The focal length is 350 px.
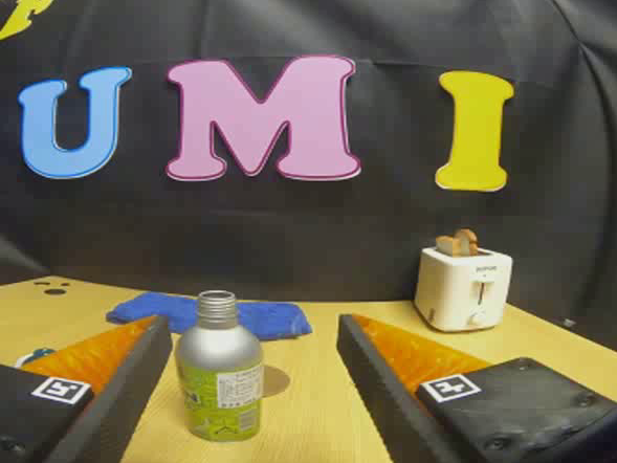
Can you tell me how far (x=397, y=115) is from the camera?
0.675 metres

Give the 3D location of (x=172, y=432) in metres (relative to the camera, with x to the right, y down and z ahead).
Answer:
(-0.118, 0.221, 0.257)

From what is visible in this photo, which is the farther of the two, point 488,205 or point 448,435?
point 488,205

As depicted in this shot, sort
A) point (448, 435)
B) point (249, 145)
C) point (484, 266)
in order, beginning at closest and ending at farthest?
point (448, 435) < point (484, 266) < point (249, 145)

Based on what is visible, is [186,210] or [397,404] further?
[186,210]

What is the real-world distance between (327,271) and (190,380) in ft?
1.668

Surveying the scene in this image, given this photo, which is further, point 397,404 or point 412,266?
point 412,266

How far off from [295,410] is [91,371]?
29.6cm

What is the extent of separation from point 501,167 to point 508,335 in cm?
41.5

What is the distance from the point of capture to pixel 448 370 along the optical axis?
100 mm

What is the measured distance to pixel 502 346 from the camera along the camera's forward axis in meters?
0.480

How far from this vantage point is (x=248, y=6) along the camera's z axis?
64.0cm

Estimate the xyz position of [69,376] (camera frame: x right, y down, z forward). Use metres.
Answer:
(-0.072, 0.054, 0.080)

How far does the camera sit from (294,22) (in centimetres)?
65.3

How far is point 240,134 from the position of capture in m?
0.670

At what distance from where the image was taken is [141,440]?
9.20 inches

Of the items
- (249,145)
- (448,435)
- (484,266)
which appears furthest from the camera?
(249,145)

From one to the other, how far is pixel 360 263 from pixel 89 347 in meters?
0.650

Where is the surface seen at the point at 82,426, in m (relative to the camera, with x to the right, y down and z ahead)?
(-0.051, 0.055, 0.056)

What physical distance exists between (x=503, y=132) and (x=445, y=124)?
0.158m

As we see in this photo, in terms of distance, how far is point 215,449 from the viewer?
0.240m

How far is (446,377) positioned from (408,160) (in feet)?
2.161

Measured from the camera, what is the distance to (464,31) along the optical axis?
664 mm
